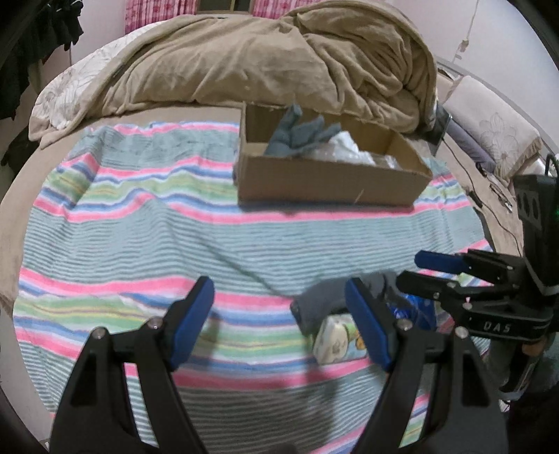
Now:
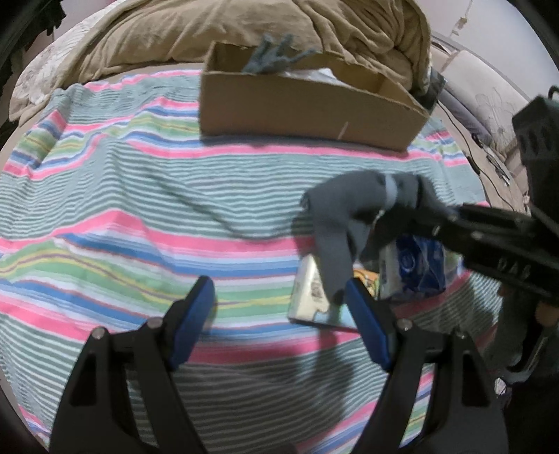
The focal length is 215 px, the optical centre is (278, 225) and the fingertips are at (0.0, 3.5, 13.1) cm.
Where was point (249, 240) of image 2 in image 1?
[285, 297]
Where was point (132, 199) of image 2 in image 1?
[191, 266]
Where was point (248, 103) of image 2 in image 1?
[282, 179]
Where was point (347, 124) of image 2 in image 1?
[363, 191]
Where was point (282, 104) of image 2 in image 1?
[310, 180]
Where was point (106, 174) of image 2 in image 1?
[164, 241]
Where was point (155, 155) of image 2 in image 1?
[201, 220]
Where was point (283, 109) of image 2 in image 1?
[311, 183]
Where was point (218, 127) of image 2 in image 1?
[253, 195]
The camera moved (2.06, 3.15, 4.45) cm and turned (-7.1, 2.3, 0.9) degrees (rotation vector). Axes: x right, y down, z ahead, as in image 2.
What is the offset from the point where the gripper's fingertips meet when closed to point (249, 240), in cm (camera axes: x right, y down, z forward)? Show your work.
Same point in image 1: (285, 297)
Lens distortion: small
With the camera's turn undone = (285, 297) rotated by (7.1, -2.3, -0.9) degrees = (277, 268)
Disparity in x = 277 - 249 = 28 px
Pixels from centre = 277 - 278 = -1 px
Depth = (focal length × move right - pixels from centre × move ahead) / disparity = (215 × 2.06 - (-1) × 4.45) / 28 = (442.9 - (-4.45)) / 28 = 447.35 / 28 = 16.0 cm
Right of the camera = (x - centre x) × depth / focal length = (249 - 278) × 16.0 / 215 = -2.2 cm
Down from the camera = (y - centre y) × depth / focal length = (240 - 225) × 16.0 / 215 = 1.1 cm
From the fingertips = (right, down, depth) - fingertips = (-2.2, 1.1, 16.0) - (0.0, 3.5, 13.1) = (-2.2, -2.4, 2.9) cm
Would closing now pinch that exact spot? no
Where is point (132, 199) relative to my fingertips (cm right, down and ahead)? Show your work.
Same point in image 1: (191, 266)
Lens distortion: too large to triangulate
Estimated depth ≈ 12.2 cm
Right of the camera ≈ -10.0 cm
Down from the camera ≈ -1.8 cm
From the fingertips = (right, down, depth) - fingertips = (-10.0, -1.8, 12.2) - (0.0, 3.5, 13.1) = (-10.0, -5.3, -0.9) cm
Would closing now pinch that exact spot? no
